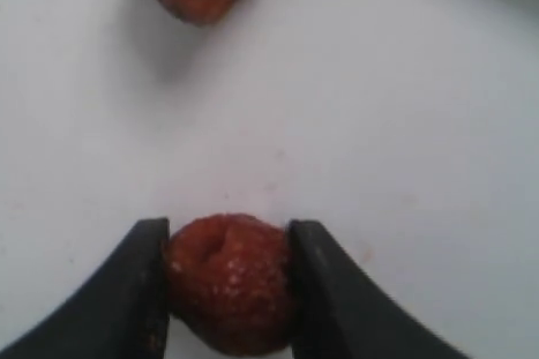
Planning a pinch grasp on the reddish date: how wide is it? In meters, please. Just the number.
0.022
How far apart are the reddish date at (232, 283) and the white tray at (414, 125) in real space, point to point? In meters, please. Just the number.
0.046
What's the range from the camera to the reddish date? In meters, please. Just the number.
0.098
